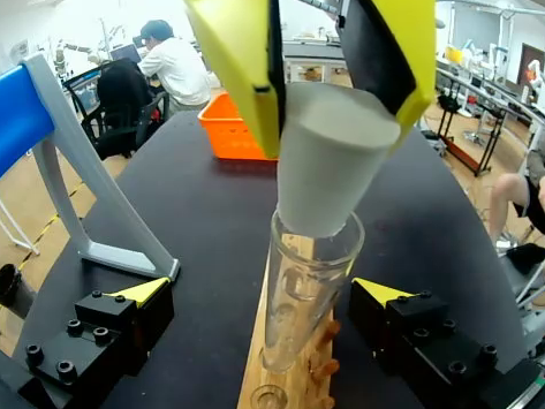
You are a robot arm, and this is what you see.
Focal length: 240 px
Q: Point column 165, row 73 and point column 338, row 335: which of them is farther from the lens?
A: point column 165, row 73
Q: Which is nearer to us in this shot, point column 122, row 130 or point column 310, row 395?
A: point column 310, row 395
Q: depth check: point column 184, row 219 beyond point column 224, row 369?
A: Yes.
Q: distance from camera to point column 335, row 61? Answer in cm. Roughly is fine. Number only.
A: 142
Q: distance point column 338, row 335 and point column 122, row 130
Answer in cm. Roughly is fine. Number only.
A: 135
